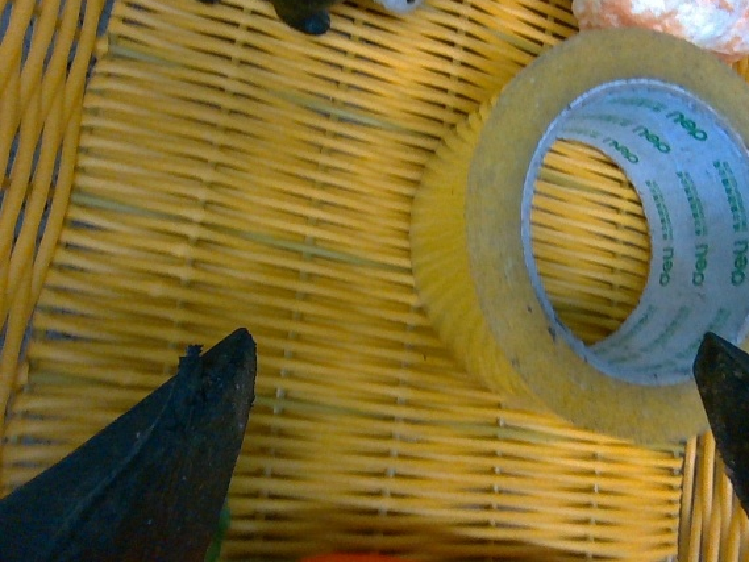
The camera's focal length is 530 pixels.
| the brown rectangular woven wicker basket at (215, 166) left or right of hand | left |
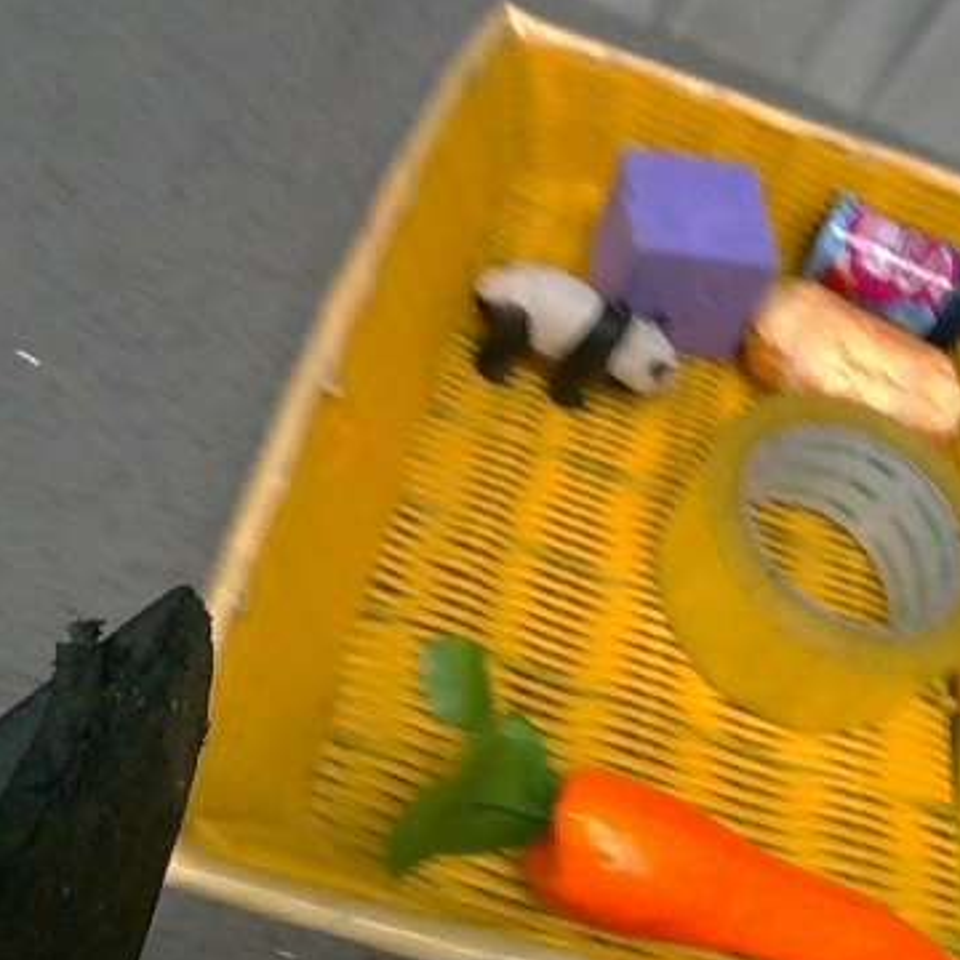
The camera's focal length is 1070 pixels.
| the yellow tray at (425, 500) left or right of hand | left |
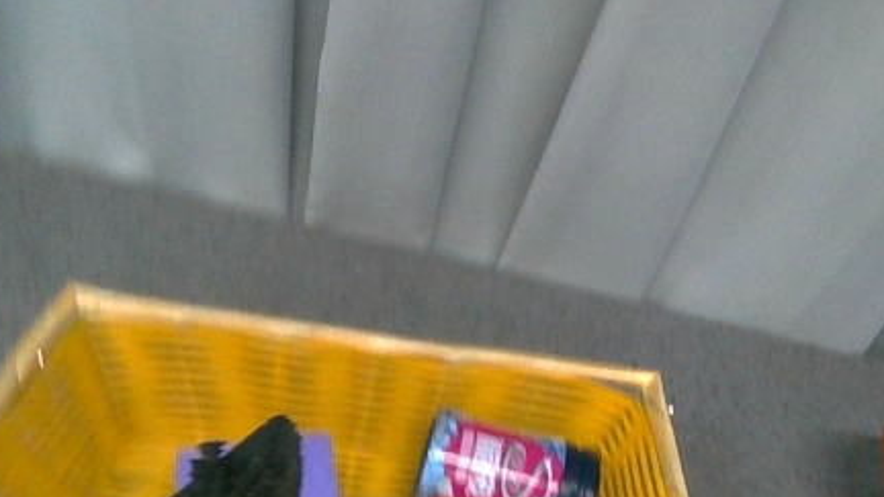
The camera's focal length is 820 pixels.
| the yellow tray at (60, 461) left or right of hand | left |
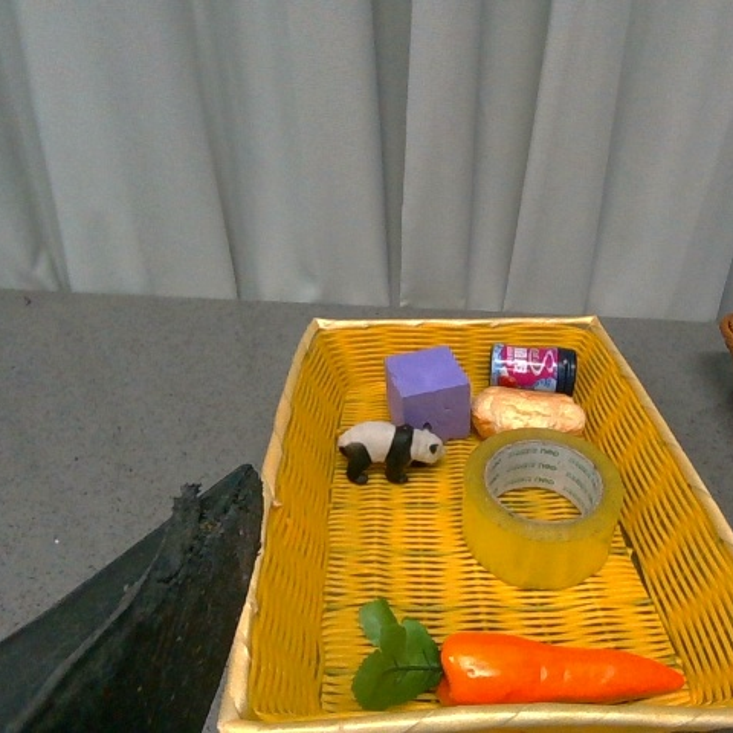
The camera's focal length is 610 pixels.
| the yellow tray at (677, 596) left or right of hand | right |
